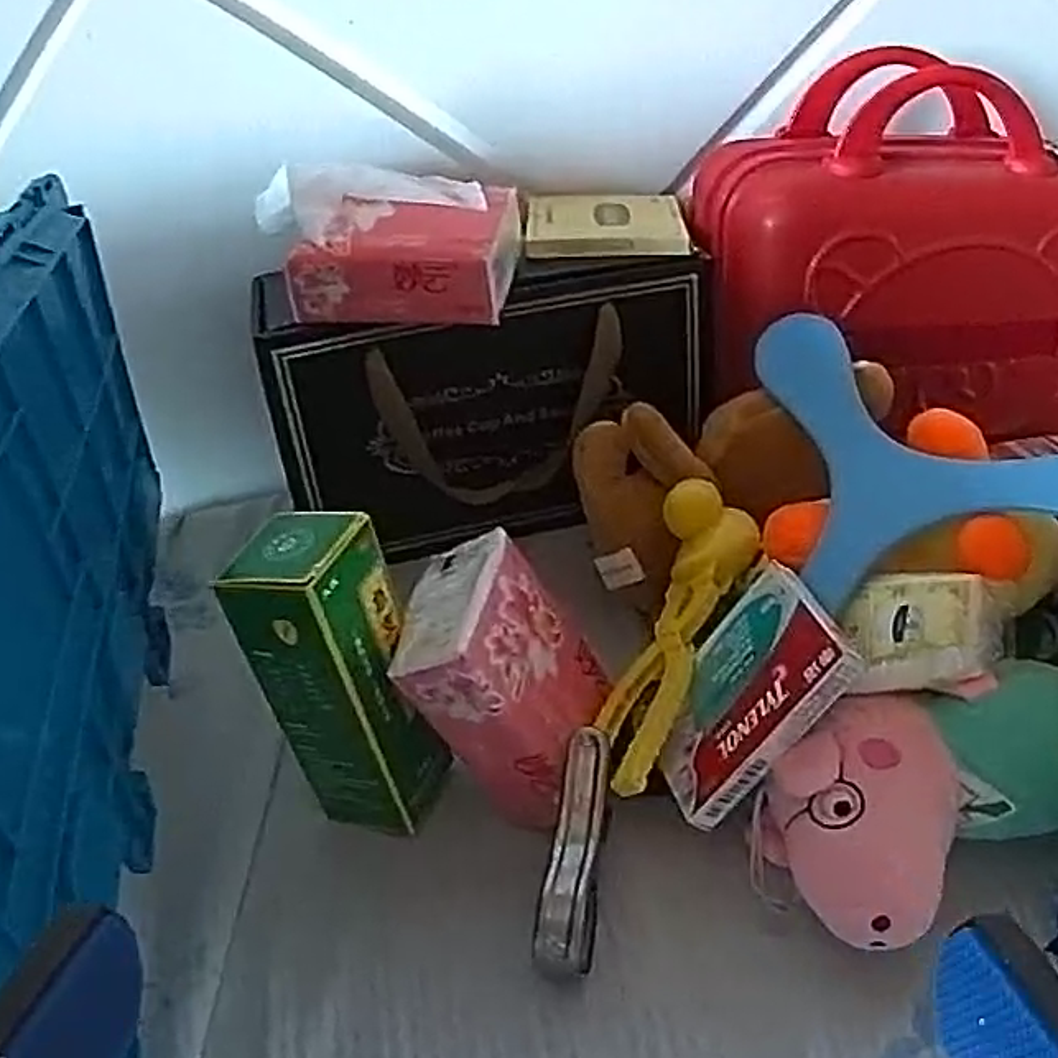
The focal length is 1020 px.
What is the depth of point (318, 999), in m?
0.434
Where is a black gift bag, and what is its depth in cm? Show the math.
Position in the image: (484, 392)
Endpoints: (271, 422), (703, 396)
Size in pixels = sqrt((703 - 271)**2 + (422 - 396)**2) = 433 px
Physical size ~ 26.1 cm
Distance from the camera = focal length * physical size / size in pixels = 1020 * 26.1 / 433 = 61.5 cm
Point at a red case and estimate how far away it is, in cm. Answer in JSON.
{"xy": [912, 260], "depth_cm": 54.0}
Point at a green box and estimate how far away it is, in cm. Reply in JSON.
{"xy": [336, 672], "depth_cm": 42.6}
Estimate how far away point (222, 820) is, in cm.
51.7
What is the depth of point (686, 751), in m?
0.453
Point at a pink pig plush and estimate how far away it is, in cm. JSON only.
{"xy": [871, 820], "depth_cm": 40.4}
